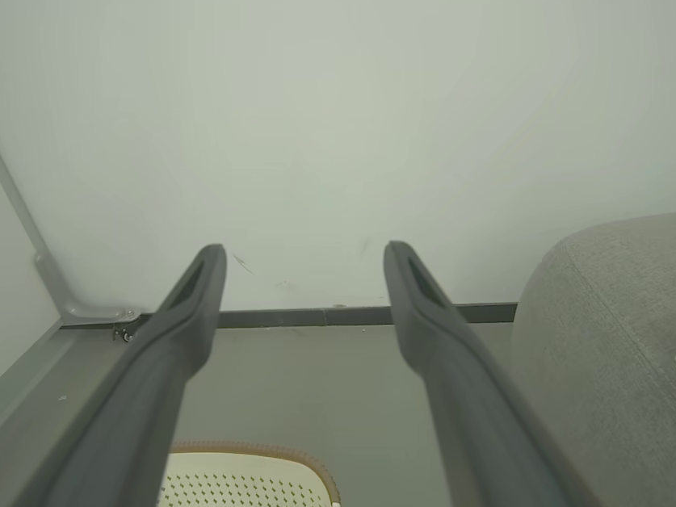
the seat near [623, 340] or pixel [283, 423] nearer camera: seat near [623, 340]
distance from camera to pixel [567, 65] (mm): 627
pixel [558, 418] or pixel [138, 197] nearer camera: pixel [558, 418]
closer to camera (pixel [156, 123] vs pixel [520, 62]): pixel [520, 62]
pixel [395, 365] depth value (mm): 815
